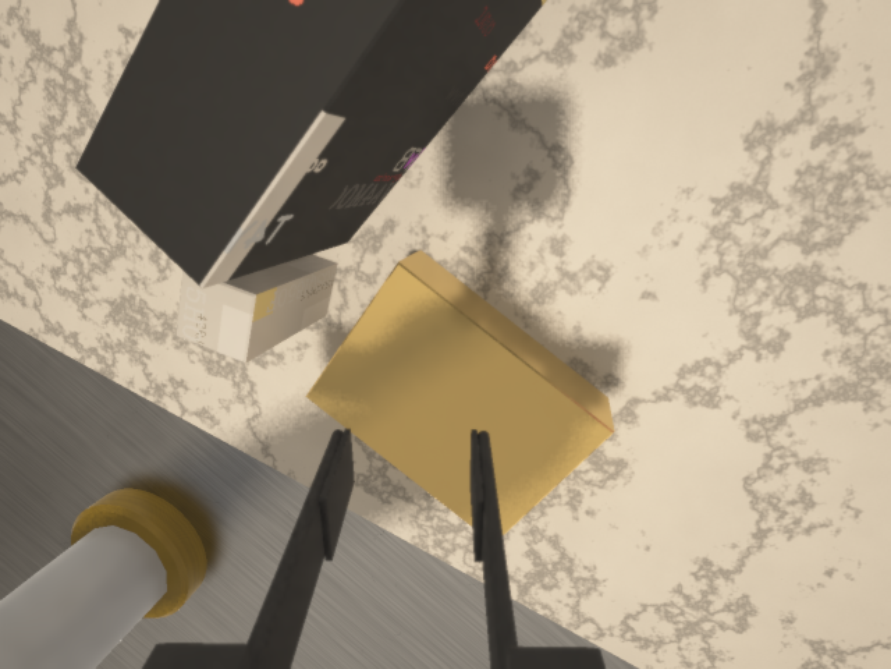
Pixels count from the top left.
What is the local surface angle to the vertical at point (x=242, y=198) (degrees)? About 90°.
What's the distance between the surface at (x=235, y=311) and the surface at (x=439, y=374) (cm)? About 8.5 cm.
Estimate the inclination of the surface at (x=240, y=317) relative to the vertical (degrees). About 90°.
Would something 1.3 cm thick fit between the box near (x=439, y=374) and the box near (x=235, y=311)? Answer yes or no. Yes.
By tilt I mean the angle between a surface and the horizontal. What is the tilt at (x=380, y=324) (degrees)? About 0°.
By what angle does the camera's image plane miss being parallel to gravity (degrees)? About 68°.
